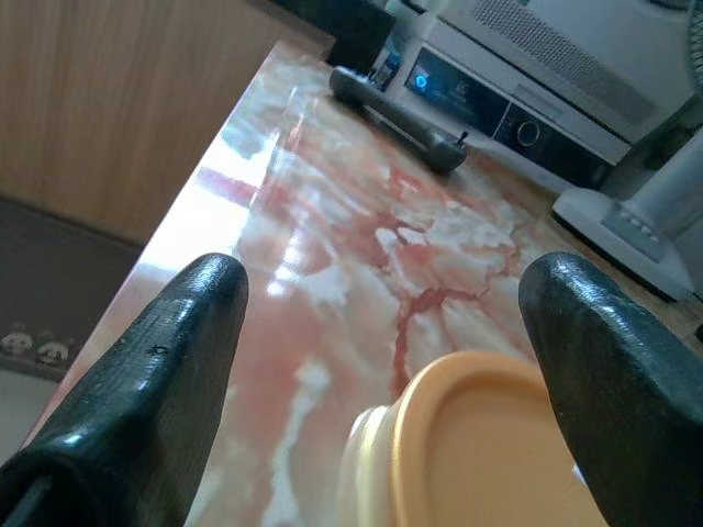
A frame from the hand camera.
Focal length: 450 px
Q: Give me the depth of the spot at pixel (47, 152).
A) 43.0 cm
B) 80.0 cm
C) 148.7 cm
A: B
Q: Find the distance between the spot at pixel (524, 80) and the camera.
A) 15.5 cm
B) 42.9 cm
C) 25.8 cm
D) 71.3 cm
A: D
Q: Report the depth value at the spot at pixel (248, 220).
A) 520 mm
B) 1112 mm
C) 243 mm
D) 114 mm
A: C
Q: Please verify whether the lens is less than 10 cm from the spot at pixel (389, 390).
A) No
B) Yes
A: A
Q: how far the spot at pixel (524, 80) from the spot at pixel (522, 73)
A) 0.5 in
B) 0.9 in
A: A
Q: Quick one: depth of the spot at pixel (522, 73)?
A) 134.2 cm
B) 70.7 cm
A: B
